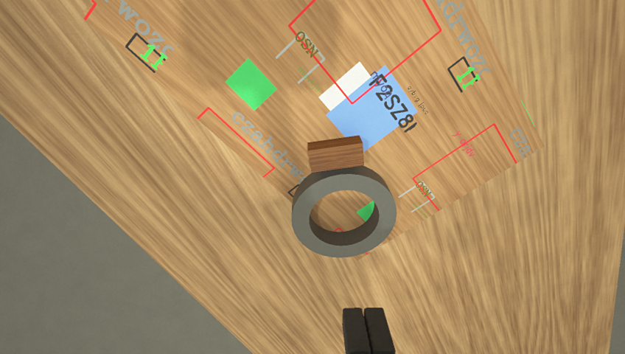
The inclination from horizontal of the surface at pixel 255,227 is 0°.
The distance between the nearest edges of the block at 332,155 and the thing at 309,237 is 4 millimeters.
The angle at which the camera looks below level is 60°.
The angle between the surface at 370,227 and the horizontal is 89°.
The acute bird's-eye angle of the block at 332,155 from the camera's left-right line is 8°.
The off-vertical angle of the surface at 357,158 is 90°.
